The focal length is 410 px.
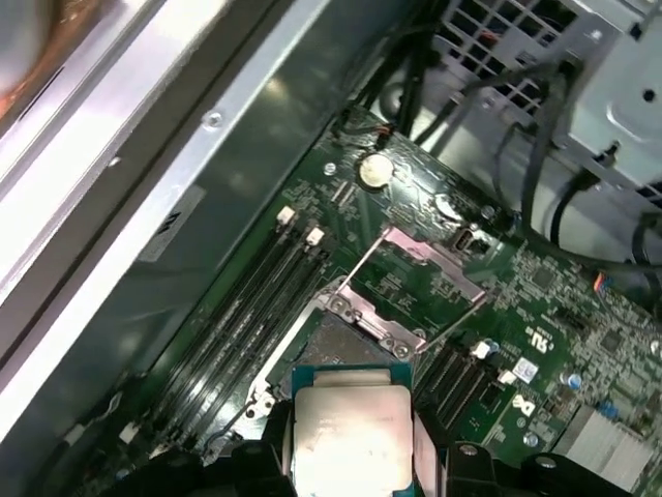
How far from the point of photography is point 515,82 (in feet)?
0.80

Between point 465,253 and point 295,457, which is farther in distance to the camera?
point 465,253

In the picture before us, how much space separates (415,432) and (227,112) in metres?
0.12

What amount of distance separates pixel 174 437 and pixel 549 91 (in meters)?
0.27

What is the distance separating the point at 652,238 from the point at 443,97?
0.17 m

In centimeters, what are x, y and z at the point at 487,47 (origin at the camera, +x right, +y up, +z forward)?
(9.2, 12.1, 23.7)

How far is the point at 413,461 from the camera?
150 millimetres

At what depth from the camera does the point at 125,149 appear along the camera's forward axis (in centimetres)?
9.5

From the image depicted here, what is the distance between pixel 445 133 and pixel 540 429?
0.20 metres

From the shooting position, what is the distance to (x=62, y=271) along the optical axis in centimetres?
9.3

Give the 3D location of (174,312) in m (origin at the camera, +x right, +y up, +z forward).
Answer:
(-0.085, -0.032, 0.224)

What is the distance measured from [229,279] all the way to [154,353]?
61 millimetres

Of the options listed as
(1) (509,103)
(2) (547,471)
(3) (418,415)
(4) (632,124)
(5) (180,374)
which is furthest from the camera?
(1) (509,103)

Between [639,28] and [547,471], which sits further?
[639,28]

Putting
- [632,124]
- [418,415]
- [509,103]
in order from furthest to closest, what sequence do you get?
[509,103], [632,124], [418,415]

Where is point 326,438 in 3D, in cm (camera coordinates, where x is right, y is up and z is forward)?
(-0.1, -6.7, 14.9)

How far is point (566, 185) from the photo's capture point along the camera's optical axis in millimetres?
270

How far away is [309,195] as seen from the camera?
25.0 cm

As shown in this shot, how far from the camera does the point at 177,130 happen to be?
0.316 ft

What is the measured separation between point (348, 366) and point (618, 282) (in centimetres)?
21.6

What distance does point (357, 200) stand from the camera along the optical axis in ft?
0.82

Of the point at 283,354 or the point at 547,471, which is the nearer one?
the point at 547,471

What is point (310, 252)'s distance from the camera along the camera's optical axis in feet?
0.80
